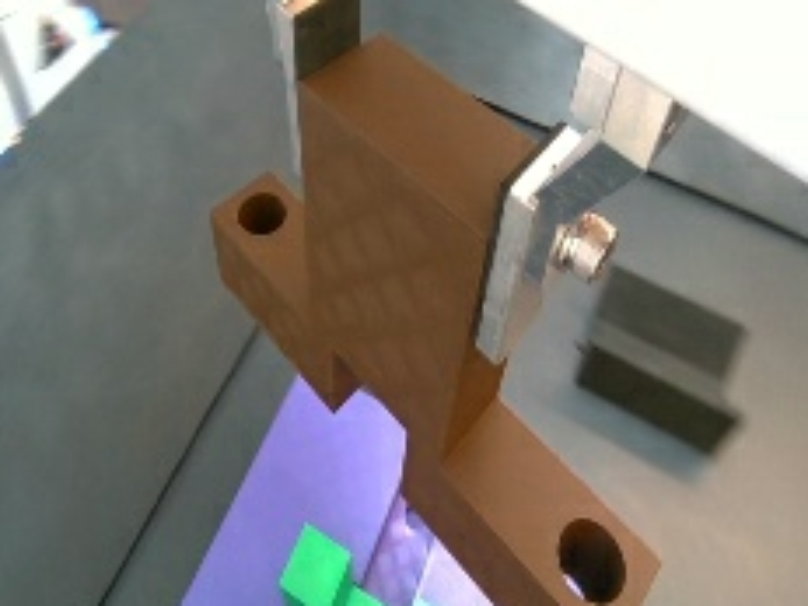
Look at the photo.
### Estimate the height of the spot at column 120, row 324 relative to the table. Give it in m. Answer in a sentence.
Its height is 0.081 m.

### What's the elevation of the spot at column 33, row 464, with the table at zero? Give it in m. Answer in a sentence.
It's 0.077 m up.

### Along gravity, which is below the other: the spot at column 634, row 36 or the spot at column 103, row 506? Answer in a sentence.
It's the spot at column 103, row 506.

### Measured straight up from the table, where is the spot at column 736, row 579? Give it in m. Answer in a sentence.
It's 0.000 m up.

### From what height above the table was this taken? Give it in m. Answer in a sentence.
The camera is at 0.411 m.

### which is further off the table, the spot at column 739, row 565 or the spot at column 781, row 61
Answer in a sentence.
It's the spot at column 781, row 61.

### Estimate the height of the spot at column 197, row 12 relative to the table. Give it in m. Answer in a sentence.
Its height is 0.153 m.

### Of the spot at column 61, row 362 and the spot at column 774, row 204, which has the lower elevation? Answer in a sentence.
The spot at column 774, row 204 is lower.

